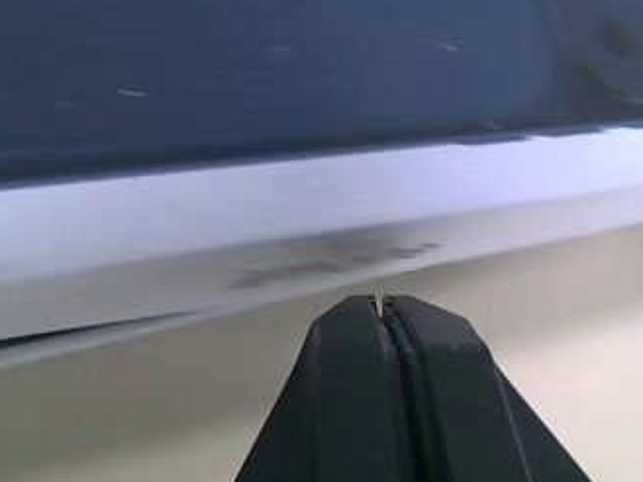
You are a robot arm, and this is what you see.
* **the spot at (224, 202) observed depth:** 8.7 centimeters.
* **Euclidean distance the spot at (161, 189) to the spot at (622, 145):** 7.6 centimeters.
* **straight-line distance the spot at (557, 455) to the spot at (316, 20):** 5.8 centimeters.
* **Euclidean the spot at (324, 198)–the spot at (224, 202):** 1.3 centimeters.
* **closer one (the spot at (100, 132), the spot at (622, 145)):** The spot at (100, 132).
